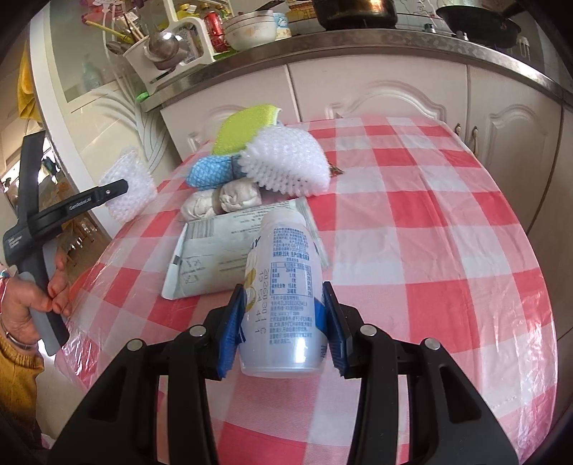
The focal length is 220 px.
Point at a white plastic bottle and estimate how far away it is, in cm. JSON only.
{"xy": [283, 327], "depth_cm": 8.2}
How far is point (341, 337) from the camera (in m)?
0.072
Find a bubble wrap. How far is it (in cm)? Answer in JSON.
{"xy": [283, 158], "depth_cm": 19.1}
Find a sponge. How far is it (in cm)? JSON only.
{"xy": [241, 126], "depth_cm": 27.7}
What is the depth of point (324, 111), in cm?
43.3
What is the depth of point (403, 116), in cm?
38.1
